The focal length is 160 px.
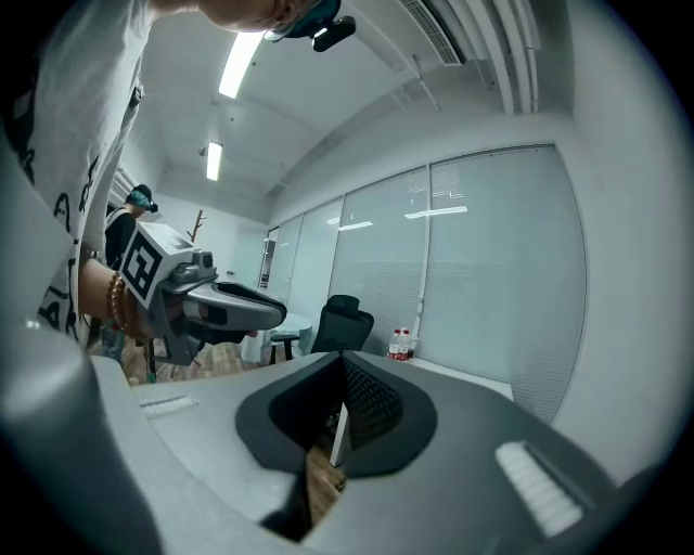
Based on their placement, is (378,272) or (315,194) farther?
(315,194)

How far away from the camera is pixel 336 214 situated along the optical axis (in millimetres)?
2327

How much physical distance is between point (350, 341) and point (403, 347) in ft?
1.574

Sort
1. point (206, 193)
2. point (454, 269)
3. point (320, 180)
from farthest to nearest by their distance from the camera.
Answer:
point (206, 193) > point (320, 180) > point (454, 269)

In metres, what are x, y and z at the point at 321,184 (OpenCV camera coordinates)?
(-0.462, -1.640, 2.742)

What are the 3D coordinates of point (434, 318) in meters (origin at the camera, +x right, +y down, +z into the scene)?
(0.700, 0.345, 1.207)

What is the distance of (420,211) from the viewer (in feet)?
4.644

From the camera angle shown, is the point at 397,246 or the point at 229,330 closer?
the point at 229,330

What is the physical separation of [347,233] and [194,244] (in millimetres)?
4229

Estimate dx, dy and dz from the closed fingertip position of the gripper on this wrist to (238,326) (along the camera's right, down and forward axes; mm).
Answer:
(-103, -1, 37)

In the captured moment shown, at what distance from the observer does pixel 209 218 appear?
3559 millimetres

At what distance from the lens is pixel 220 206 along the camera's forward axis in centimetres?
370.0

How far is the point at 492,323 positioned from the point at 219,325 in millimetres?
1395

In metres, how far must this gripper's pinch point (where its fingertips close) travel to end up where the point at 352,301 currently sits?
1.341

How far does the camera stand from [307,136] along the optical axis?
2.307 meters

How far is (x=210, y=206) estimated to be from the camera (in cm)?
353.0

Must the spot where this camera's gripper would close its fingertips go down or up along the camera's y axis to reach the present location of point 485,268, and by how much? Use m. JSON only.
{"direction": "up", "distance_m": 0.103}

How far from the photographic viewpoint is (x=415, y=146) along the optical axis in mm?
1482

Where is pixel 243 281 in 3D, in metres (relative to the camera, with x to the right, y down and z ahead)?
(-3.024, 0.179, 4.338)

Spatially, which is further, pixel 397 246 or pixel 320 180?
pixel 320 180

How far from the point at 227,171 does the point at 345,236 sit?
3.911 m

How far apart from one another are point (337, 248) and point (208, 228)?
13.049 feet

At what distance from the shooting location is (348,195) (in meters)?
2.194

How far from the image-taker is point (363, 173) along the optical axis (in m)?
2.008

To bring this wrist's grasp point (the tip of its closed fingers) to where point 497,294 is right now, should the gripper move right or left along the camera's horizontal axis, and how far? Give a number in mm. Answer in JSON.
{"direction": "right", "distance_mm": 1050}

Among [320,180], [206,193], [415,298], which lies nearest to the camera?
[415,298]

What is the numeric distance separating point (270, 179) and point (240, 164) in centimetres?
85.0
